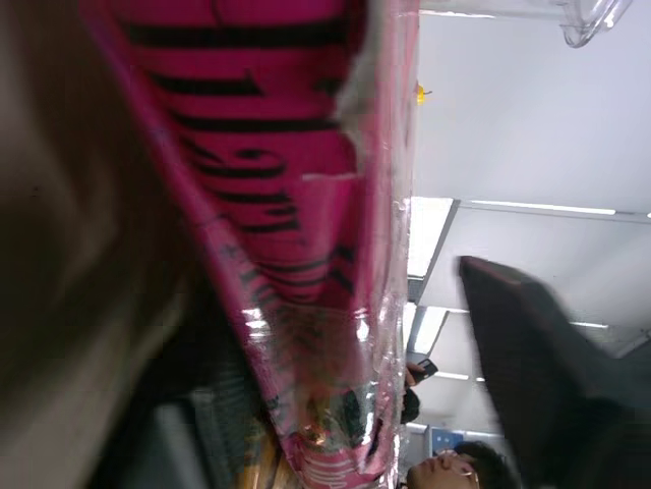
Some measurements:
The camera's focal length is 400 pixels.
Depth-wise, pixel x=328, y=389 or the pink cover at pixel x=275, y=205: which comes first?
The pink cover at pixel x=275, y=205.

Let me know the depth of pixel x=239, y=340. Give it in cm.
6.9 centimeters.

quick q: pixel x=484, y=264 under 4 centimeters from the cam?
Nope.

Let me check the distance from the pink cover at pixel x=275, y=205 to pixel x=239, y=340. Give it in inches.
1.1 inches.

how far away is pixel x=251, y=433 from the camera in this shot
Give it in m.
0.083 meters.

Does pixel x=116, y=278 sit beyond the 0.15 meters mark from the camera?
Nope.

